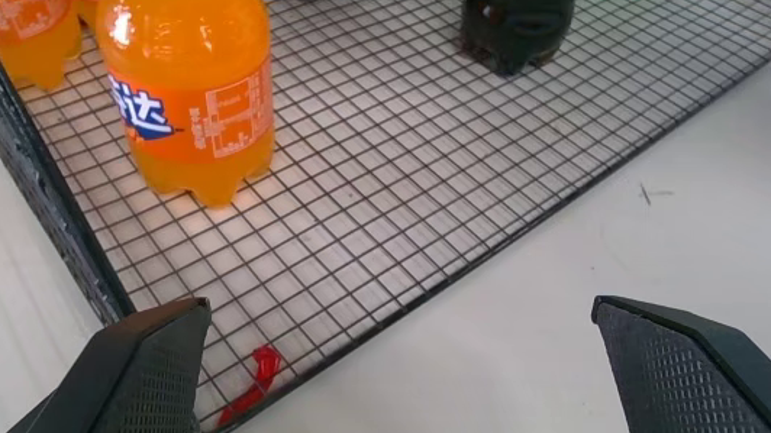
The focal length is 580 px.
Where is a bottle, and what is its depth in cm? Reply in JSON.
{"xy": [181, 16], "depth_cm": 18.4}
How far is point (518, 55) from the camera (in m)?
0.308
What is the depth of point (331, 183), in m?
0.268
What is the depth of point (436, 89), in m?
0.311
